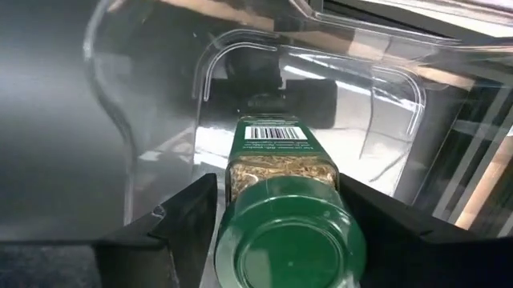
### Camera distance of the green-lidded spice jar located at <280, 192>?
Around 7.7 centimetres

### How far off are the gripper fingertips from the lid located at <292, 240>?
Around 3.7 centimetres

